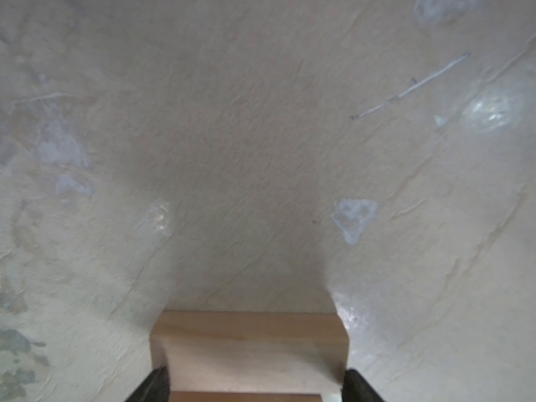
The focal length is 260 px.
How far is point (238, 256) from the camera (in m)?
0.103
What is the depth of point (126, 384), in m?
0.120
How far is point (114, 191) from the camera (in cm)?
9.7
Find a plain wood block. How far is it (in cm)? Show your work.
Location: (222, 351)
Endpoints: (151, 350), (347, 354)
Span in pixels = √((347 − 151)² + (354 − 350)²) = 196 px
True span ≈ 7.4 cm
Depth = focal length × true span / span in pixels = 260 × 7.4 / 196 = 9.8 cm
